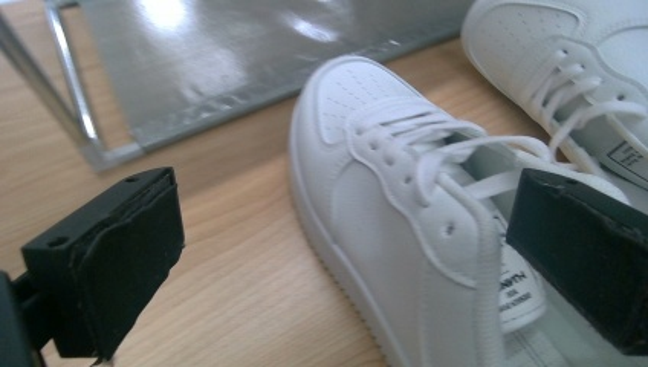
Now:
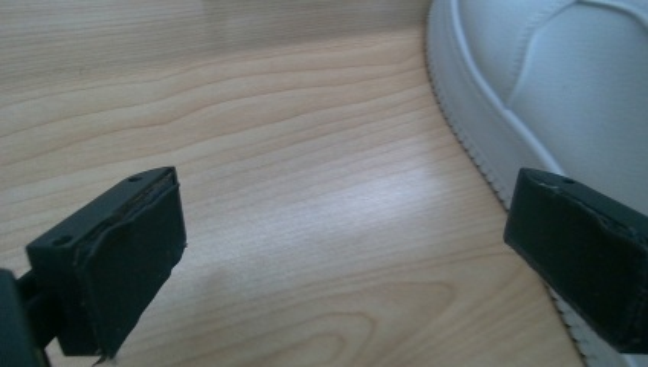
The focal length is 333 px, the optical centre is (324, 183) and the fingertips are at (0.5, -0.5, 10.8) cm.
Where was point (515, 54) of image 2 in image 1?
[326, 201]
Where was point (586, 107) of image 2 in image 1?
[373, 247]
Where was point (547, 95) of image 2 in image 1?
[352, 235]
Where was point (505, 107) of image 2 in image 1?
[333, 242]
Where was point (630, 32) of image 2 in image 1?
[379, 189]
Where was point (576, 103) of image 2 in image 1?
[367, 243]
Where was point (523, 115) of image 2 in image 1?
[344, 250]
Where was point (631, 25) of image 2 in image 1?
[378, 183]
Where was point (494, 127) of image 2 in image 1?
[332, 256]
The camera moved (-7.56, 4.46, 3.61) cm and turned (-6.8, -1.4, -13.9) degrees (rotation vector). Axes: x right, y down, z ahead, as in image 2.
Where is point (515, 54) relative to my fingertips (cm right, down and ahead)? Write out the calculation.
Match in image 1: (326, 201)
Lens distortion: small
Without the rotation = (326, 201) rotated by (6.8, 1.4, 13.9) degrees = (334, 163)
Parallax in x = 334 - 515 = -181 px
Pixels from centre = 334 - 324 = 10 px
Depth = (focal length * move right - pixels from centre * move ahead) / parallax = (333 * (-7.56) - 10 * 3.61) / (-181) = (-2517.48 - 36.1) / (-181) = -2553.58 / (-181) = 14.1 cm
Right of the camera = (x - centre x) * depth / focal length = (515 - 324) * 14.1 / 333 = 8.1 cm
Down from the camera = (y - centre y) * depth / focal length = (54 - 183) * 14.1 / 333 = -5.5 cm
Offset = (right, down, depth) - fingertips = (8.1, -5.5, 14.1) - (0.5, -0.5, 10.8) = (7.6, -5.0, 3.3) cm
Between the fingers? no
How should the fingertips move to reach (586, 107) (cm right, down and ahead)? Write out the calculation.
Match in image 1: (373, 247)
Lens distortion: small
Without the rotation = (373, 247) rotated by (6.8, 1.4, 13.9) degrees = (368, 218)
Parallax in x = 368 - 586 = -218 px
Pixels from centre = 368 - 324 = 44 px
Depth = (focal length * move right - pixels from centre * move ahead) / parallax = (333 * (-7.56) - 44 * 3.61) / (-218) = (-2517.48 - 158.84) / (-218) = -2676.32 / (-218) = 12.3 cm
Right of the camera = (x - centre x) * depth / focal length = (586 - 324) * 12.3 / 333 = 9.7 cm
Down from the camera = (y - centre y) * depth / focal length = (107 - 183) * 12.3 / 333 = -2.8 cm
Offset = (right, down, depth) - fingertips = (9.7, -2.8, 12.3) - (0.5, -0.5, 10.8) = (9.2, -2.3, 1.5) cm
Between the fingers? no
